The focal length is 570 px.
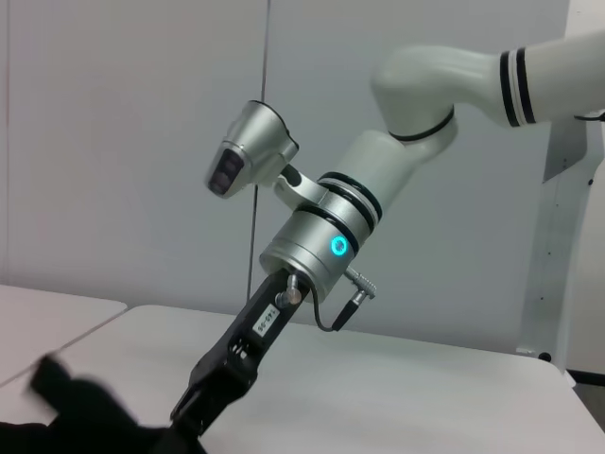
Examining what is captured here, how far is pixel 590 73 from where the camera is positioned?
0.439 meters

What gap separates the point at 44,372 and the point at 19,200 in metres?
0.369

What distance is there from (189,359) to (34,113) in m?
0.450

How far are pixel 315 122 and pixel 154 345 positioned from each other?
36.2 cm

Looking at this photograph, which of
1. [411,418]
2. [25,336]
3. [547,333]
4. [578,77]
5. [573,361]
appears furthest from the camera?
[573,361]

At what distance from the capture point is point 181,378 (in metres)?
0.604

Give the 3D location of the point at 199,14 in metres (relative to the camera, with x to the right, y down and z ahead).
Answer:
(-0.131, -0.294, 0.791)

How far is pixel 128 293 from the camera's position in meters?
0.865

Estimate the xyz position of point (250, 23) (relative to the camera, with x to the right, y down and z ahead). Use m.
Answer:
(-0.062, -0.280, 0.784)

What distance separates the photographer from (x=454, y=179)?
781mm

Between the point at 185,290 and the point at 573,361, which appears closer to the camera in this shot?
the point at 185,290

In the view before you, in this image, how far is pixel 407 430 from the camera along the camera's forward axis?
534 millimetres

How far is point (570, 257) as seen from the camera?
1841mm

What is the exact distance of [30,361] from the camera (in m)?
0.613

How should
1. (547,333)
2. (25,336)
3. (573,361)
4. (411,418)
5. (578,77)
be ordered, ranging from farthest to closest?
1. (573,361)
2. (547,333)
3. (25,336)
4. (411,418)
5. (578,77)

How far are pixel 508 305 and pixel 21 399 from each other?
0.605 metres

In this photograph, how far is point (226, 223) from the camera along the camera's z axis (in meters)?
0.832

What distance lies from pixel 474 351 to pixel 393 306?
12.0cm

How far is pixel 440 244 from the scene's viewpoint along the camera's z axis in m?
0.795

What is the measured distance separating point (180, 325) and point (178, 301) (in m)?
0.099

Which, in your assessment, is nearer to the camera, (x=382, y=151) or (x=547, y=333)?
(x=382, y=151)

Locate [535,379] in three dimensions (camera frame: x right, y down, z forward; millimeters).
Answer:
(281, 176, 683)

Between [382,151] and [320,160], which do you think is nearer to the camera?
[382,151]
